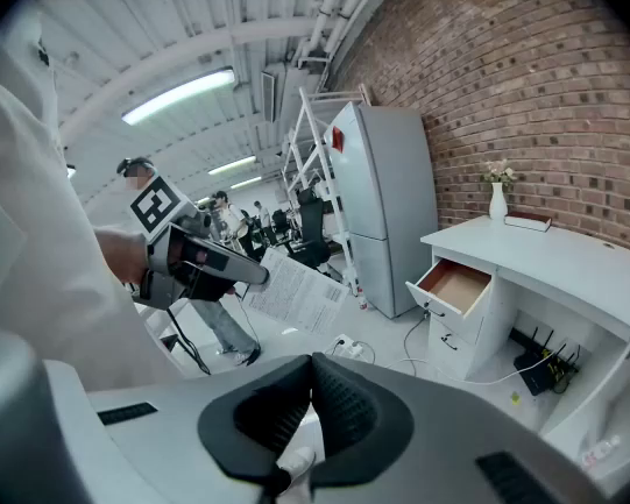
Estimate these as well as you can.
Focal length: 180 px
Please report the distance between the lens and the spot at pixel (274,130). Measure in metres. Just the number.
3.842
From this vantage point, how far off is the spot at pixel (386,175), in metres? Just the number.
1.067
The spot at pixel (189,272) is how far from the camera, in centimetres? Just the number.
19.8
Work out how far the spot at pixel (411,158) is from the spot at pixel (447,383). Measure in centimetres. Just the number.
146.4
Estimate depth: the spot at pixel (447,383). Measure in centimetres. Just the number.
72.6
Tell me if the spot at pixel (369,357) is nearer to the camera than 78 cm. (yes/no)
no
